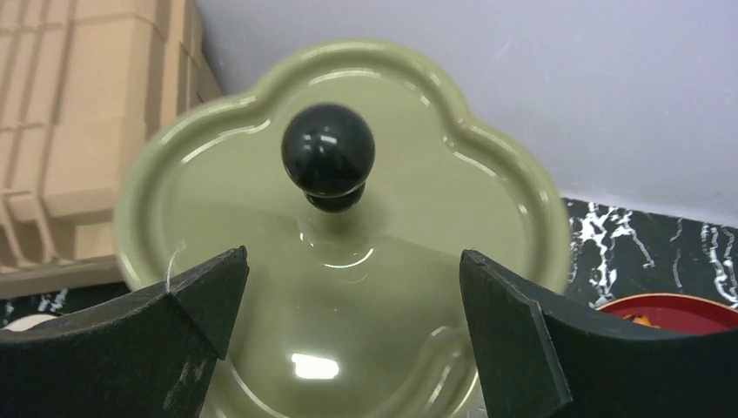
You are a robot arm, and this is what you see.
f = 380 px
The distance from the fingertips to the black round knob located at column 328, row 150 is five centimetres.
